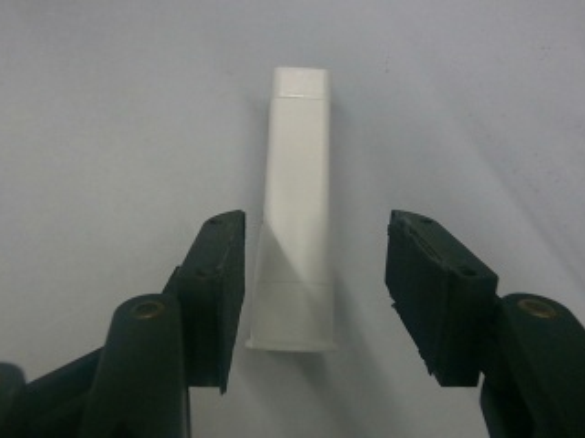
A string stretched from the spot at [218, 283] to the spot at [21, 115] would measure 12 centimeters.
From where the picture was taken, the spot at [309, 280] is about 11 centimeters away.
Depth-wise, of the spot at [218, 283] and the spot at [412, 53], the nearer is the spot at [218, 283].
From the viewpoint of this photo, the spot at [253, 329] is 11 centimeters away.
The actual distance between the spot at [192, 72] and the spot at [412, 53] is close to 9 centimeters.
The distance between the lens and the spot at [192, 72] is 15 centimeters.
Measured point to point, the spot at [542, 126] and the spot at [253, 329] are 13 centimeters apart.
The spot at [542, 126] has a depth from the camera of 15 centimeters.
